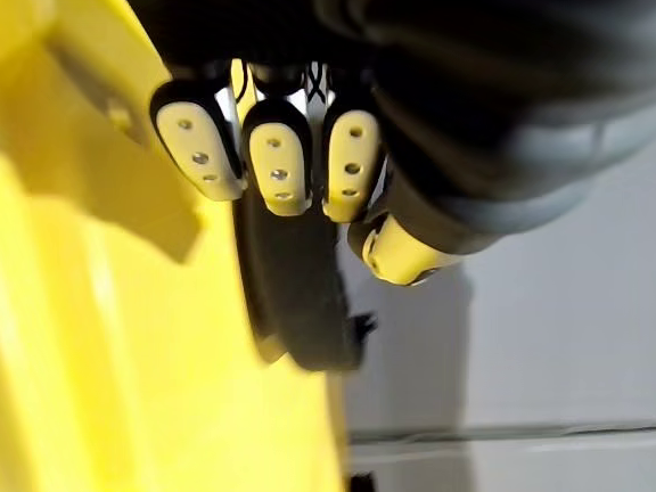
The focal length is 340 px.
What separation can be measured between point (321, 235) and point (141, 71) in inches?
3.51

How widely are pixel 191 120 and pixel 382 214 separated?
53mm

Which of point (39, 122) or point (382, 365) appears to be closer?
point (39, 122)

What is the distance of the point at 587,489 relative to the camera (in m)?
0.71

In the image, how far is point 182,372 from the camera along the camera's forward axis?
125 millimetres

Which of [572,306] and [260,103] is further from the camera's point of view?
[572,306]

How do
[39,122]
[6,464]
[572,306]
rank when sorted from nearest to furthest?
[6,464] → [39,122] → [572,306]

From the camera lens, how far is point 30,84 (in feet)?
0.29

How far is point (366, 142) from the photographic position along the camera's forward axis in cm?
8.3

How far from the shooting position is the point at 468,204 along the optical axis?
0.07 meters

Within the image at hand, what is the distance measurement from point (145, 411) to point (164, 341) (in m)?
0.02

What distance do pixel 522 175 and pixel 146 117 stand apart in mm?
122

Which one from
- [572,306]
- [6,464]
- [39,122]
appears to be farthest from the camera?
[572,306]

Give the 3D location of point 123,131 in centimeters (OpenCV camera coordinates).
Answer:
(-6.6, -3.7, 11.5)

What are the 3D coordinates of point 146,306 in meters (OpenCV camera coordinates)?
(-0.059, 0.020, 0.113)

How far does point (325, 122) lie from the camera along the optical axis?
0.08 m

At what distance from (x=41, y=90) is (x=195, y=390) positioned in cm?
10.6

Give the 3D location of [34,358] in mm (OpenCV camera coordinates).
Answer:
(-67, 26, 79)

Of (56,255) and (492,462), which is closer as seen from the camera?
(56,255)

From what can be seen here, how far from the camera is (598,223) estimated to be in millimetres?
681

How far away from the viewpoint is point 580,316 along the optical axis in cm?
69.7

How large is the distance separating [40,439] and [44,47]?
9.7cm

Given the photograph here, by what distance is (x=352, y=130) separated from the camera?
8.1 centimetres
